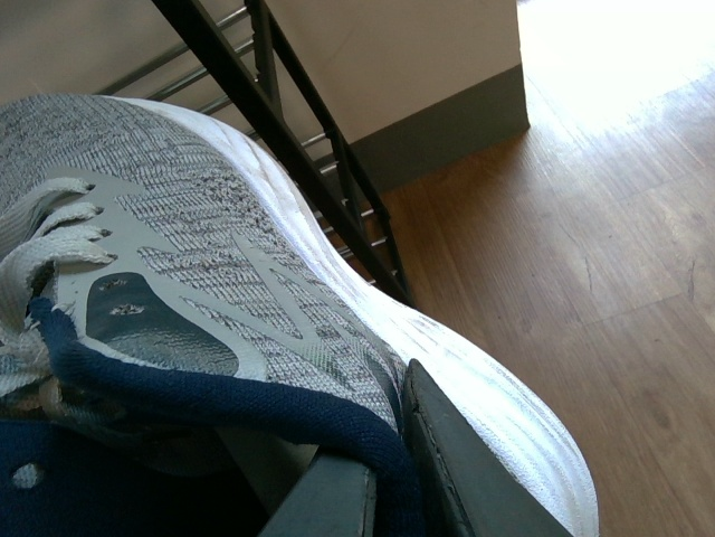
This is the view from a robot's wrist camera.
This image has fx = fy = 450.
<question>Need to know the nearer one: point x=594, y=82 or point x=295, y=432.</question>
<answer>Point x=295, y=432 is closer.</answer>
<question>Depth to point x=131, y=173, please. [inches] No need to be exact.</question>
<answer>5 inches.</answer>
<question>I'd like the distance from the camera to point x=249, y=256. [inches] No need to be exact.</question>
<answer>Approximately 5 inches.</answer>
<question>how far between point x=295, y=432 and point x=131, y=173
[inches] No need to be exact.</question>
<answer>It comes to 4 inches.</answer>
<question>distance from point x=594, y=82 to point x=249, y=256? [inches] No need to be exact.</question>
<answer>About 30 inches.</answer>
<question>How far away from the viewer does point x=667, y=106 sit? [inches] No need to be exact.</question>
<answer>Roughly 24 inches from the viewpoint.</answer>
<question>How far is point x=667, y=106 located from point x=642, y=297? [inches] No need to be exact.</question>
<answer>12 inches</answer>
